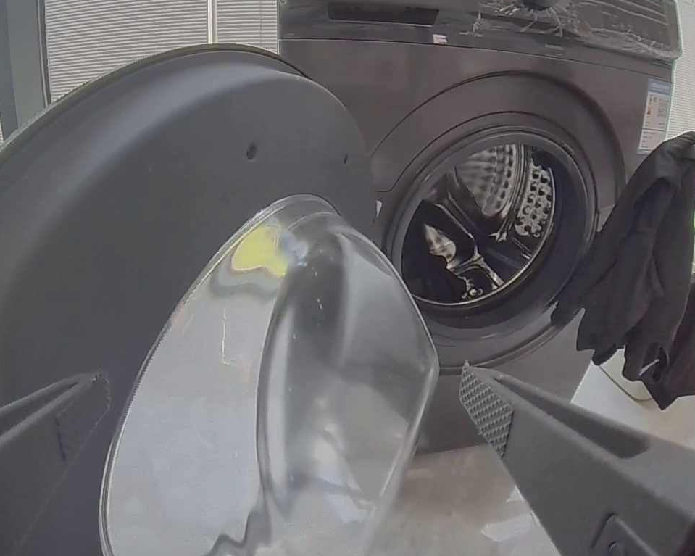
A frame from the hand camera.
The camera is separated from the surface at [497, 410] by 9.0 centimetres.
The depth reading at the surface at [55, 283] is 9.2 centimetres.
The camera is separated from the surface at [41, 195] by 8.4 centimetres.
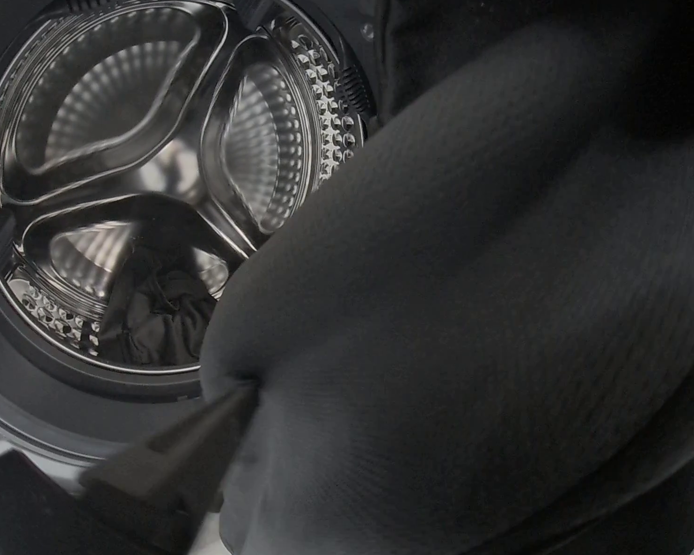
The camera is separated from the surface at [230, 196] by 35.2 centimetres.
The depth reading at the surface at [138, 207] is 26.2 centimetres.
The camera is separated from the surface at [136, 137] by 21.3 centimetres.
